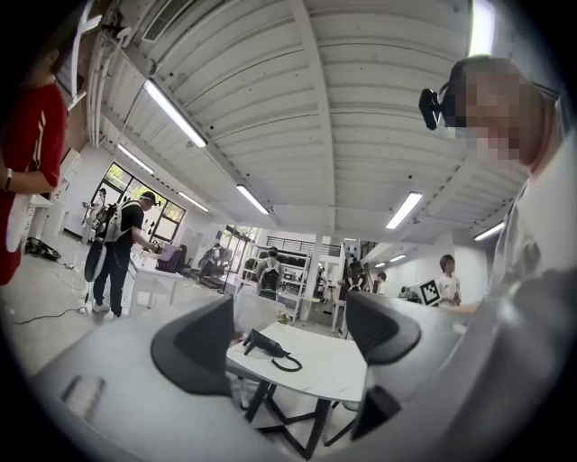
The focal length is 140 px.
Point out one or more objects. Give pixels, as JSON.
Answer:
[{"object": "telephone", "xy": [264, 343]}]

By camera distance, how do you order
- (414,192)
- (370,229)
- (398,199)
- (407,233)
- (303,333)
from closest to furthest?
(303,333), (414,192), (398,199), (407,233), (370,229)

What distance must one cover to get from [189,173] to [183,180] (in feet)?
1.212

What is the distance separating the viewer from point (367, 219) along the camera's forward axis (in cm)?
326.4

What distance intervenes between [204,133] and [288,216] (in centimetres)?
307.0

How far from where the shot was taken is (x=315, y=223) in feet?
14.102

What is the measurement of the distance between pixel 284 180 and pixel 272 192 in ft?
2.003

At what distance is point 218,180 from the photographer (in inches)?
121.44

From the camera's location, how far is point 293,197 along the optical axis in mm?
3191

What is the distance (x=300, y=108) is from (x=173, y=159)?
10.558 feet

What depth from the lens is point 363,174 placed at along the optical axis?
6.493 feet

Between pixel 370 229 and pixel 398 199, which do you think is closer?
pixel 398 199

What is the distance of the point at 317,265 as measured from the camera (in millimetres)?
3984

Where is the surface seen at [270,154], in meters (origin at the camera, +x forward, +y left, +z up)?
(2.089, 0.349, 1.253)

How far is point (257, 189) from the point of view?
10.445ft

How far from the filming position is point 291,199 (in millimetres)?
3302

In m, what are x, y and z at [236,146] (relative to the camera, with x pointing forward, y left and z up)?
(2.005, 0.921, 1.409)

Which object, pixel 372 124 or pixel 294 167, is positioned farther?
pixel 294 167
